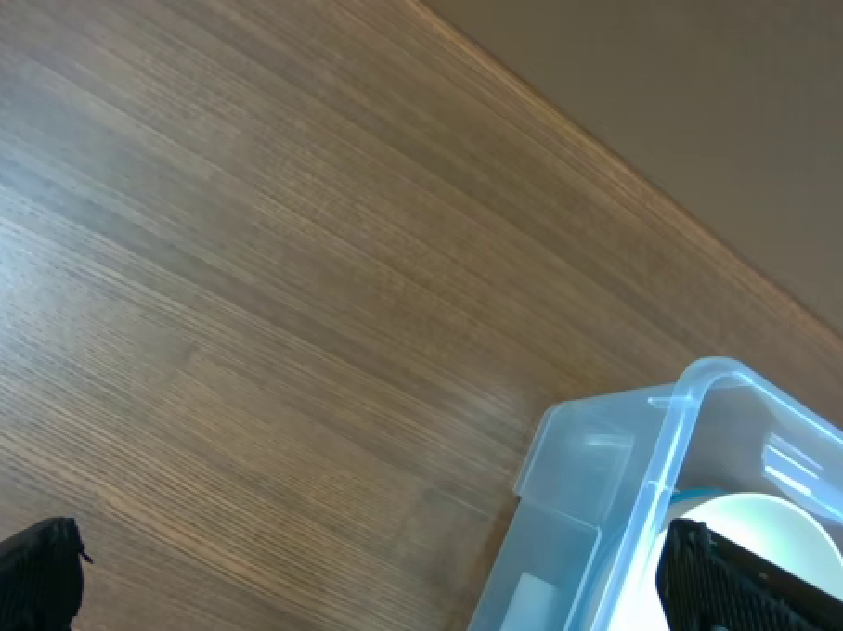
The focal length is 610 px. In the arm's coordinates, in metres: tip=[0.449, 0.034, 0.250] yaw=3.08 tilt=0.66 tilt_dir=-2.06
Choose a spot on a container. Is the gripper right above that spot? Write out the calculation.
Container: pixel (713, 433)
Spot straight below the gripper: (231, 454)
Error right in the image ≈ 0.277 m
Error up in the image ≈ 0.014 m
Image right, in the arm's axes = (cos(yaw), sin(yaw)) = (cos(3.08), sin(3.08)) = (-0.998, 0.062)
Image up, in the arm's axes = (-sin(yaw), cos(yaw)) = (-0.062, -0.998)
Move = error right × image right + error up × image up = 0.277 × (-0.998, 0.062) + 0.014 × (-0.062, -0.998) = (-0.277, 0.003) m
Goal = tip + move = (0.449, 0.034) + (-0.277, 0.003) = (0.172, 0.037) m
Length of the move = √((-0.277)² + 0.003²) = 0.277 m
Lined up (within 0.02 m)? 0.277 ≥ 0.02, so no
